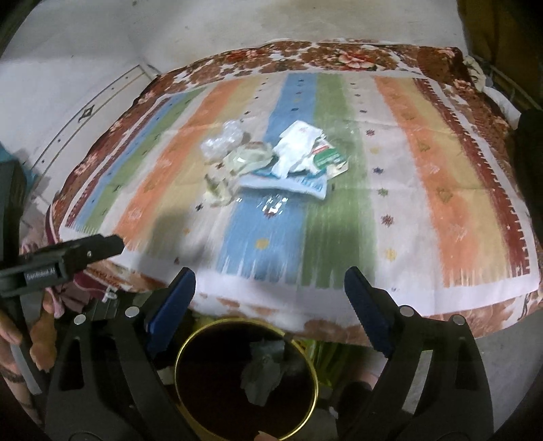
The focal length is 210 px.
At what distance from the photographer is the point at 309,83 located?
24.75 inches

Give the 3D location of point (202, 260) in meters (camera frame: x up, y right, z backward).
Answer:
(-0.072, -0.105, -0.314)

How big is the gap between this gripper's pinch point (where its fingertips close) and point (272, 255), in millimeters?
170

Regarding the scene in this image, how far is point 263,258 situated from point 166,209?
245 mm

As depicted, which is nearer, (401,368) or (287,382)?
(401,368)

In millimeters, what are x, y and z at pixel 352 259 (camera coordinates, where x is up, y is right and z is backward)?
(-63, 117, -272)

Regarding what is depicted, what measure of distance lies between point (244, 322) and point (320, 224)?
20.0 centimetres

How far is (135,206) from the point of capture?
43.6 cm

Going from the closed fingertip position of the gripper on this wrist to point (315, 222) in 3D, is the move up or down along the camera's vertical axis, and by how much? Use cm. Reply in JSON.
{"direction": "up", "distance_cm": 2.4}

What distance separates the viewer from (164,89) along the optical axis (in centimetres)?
97.3

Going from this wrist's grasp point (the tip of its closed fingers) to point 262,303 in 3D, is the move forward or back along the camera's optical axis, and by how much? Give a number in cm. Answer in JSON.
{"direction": "forward", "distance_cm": 14.0}

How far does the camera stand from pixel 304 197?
0.351 m

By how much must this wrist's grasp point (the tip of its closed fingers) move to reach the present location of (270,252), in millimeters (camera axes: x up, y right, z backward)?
(-18, 1, -172)

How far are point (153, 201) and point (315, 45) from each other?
1040 millimetres

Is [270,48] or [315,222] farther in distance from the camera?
[270,48]

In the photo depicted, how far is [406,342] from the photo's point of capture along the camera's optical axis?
0.052 m

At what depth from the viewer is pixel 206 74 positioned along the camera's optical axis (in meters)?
0.920

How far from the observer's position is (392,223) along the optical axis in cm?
28.9

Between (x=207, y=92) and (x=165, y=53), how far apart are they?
77.0 centimetres

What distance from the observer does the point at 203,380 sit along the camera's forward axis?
0.319 meters

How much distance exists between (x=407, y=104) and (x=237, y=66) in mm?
832

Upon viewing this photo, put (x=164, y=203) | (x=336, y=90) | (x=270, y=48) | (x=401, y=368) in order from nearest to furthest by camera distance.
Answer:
(x=401, y=368), (x=164, y=203), (x=336, y=90), (x=270, y=48)

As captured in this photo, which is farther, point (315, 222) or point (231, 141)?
point (231, 141)

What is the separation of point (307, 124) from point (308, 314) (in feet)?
1.382

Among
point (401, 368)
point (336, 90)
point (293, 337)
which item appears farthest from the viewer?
point (336, 90)

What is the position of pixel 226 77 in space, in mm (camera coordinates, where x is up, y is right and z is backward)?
(670, -206, -840)

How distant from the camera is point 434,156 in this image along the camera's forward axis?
34.6cm
